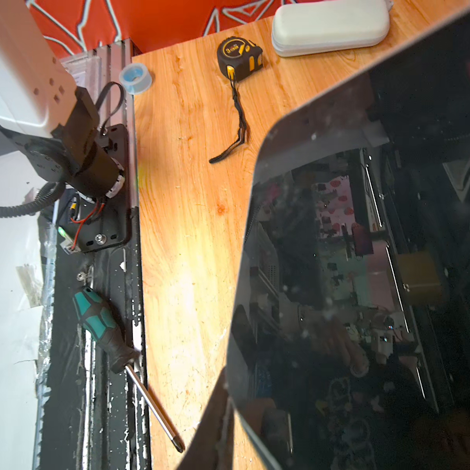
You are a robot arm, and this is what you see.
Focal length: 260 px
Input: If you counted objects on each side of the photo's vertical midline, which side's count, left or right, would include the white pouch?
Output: right
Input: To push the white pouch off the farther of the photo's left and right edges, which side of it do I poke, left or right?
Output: right
